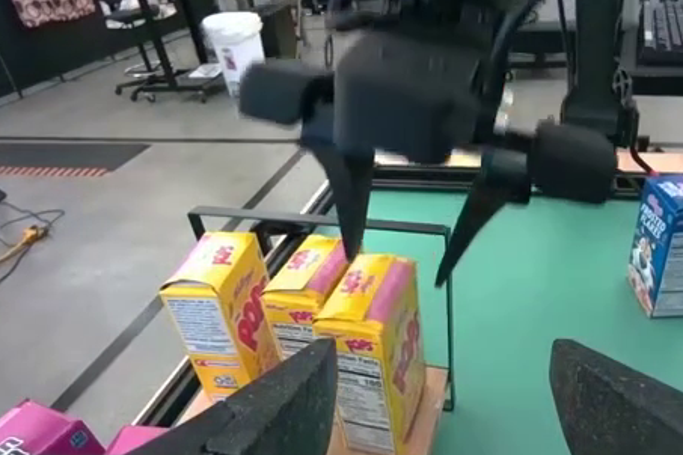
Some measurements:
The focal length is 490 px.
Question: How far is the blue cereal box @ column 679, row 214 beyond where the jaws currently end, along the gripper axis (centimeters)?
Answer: about 31.1 centimeters

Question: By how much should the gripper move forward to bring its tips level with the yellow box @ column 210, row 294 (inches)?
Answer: about 7.3 inches

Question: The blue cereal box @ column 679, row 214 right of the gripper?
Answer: yep

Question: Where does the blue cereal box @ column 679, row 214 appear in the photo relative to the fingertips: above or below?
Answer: above

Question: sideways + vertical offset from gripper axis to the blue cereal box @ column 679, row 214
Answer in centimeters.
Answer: 22.6 centimeters right / 3.8 centimeters down

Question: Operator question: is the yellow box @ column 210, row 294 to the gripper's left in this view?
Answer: yep

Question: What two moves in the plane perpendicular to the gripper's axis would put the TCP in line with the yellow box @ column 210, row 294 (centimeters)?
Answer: 13.0 centimeters left / 6.1 centimeters down

